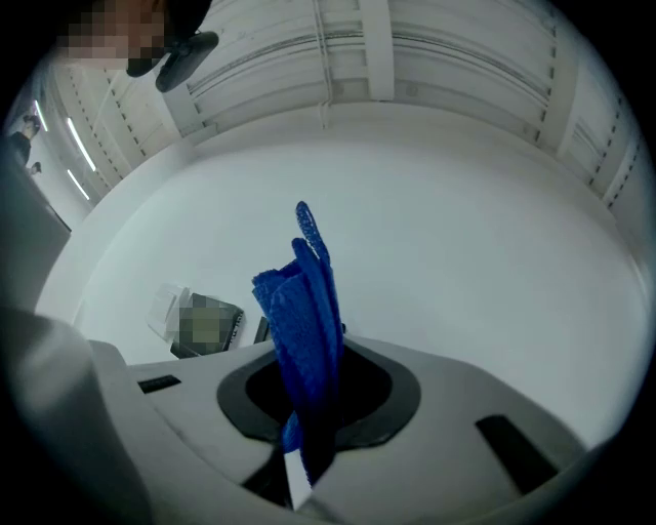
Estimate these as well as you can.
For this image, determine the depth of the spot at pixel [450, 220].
It's roughly 0.200 meters from the lens.
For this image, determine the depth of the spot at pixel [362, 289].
It's roughly 0.160 meters from the lens.
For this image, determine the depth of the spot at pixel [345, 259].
It's roughly 0.188 meters from the lens.
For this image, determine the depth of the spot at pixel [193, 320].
It's roughly 0.150 meters from the lens.
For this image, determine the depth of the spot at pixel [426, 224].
It's roughly 0.204 meters from the lens.
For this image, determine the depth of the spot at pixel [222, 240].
It's roughly 0.262 meters from the lens.
